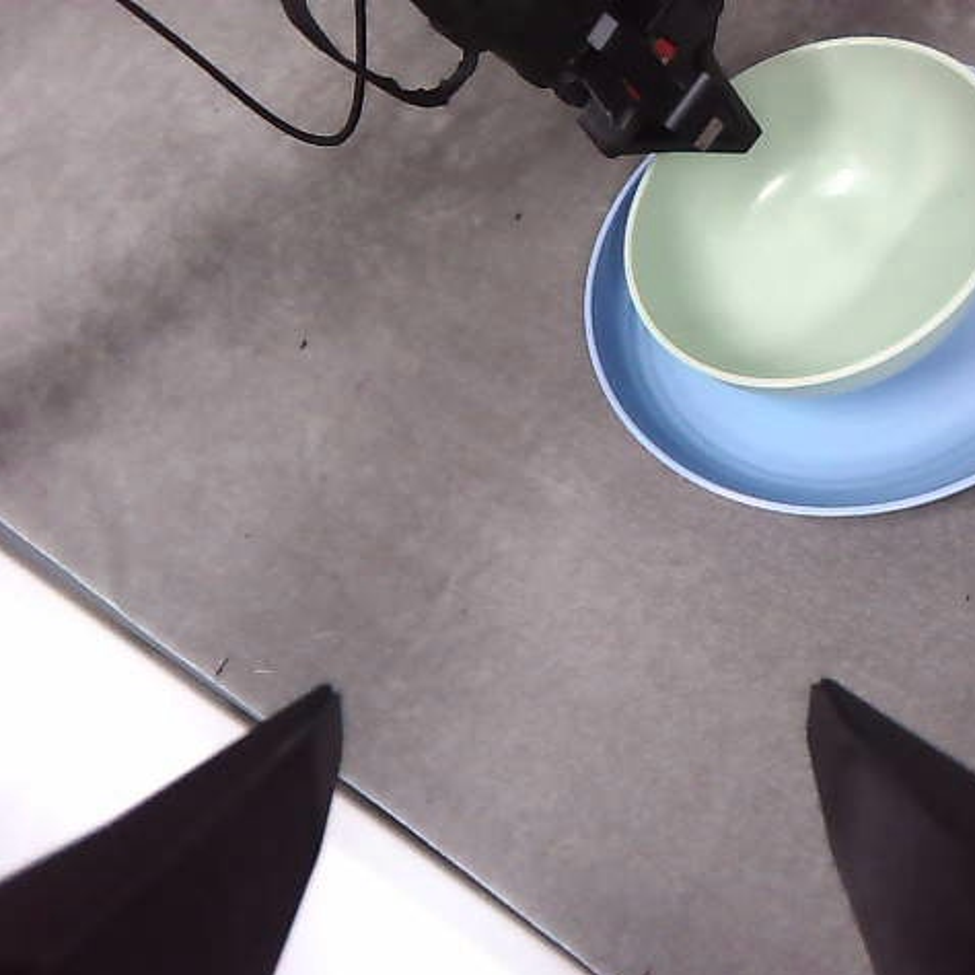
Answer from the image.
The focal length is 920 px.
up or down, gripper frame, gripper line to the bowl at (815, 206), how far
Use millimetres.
Up by 43mm.
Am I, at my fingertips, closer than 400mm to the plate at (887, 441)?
Yes.
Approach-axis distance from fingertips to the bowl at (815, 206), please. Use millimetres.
291mm.
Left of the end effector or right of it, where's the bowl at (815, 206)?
Right.
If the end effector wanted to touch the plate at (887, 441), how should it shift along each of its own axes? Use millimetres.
Right by 117mm / down by 37mm / forward by 227mm.
